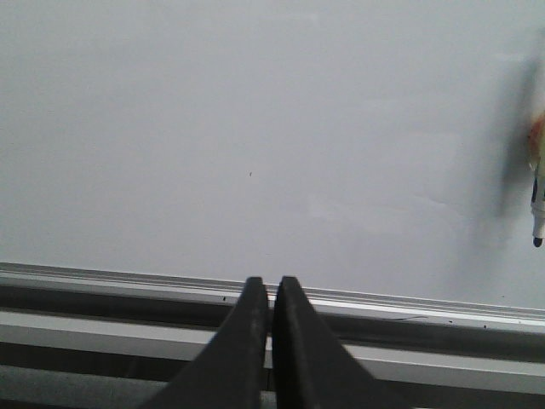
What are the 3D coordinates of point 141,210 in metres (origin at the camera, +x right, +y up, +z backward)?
(-0.090, -0.015, -0.290)

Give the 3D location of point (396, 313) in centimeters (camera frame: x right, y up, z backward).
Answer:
(9.0, -9.2, -30.8)

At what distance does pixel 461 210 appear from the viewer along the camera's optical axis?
0.277 metres

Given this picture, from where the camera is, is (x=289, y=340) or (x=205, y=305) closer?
(x=289, y=340)

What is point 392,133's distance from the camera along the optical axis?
10.22 inches

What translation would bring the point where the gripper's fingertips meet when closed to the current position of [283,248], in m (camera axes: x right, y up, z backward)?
(0.007, -0.010, -0.179)

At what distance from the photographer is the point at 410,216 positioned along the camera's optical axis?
280 mm

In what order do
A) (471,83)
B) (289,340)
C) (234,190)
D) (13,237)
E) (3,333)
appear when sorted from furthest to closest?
(3,333) → (13,237) → (234,190) → (471,83) → (289,340)

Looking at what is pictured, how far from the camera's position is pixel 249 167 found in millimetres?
273

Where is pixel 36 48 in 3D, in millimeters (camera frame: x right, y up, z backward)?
(-142, 83, -254)

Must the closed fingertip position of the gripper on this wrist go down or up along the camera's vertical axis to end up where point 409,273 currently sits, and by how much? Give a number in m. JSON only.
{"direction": "down", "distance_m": 0.027}

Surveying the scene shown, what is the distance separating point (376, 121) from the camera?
25.7 cm

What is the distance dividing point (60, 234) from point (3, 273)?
0.060 m

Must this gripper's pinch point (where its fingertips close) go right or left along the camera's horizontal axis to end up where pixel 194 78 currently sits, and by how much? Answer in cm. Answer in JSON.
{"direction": "left", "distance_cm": 4.7}

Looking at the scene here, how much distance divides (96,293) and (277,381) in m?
0.267

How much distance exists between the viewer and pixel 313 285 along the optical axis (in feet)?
1.006

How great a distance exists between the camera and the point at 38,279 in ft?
1.034

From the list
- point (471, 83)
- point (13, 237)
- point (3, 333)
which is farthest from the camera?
point (3, 333)

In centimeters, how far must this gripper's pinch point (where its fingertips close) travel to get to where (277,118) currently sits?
16.2

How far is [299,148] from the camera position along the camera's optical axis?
0.266 m

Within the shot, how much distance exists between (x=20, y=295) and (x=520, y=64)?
38.5cm

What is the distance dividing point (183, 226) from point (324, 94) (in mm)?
131

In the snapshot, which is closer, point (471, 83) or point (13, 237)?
point (471, 83)

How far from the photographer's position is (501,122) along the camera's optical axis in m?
0.254

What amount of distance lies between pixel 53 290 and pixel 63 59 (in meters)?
0.180

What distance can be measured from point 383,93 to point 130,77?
153 millimetres

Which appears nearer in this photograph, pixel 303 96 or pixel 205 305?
pixel 303 96
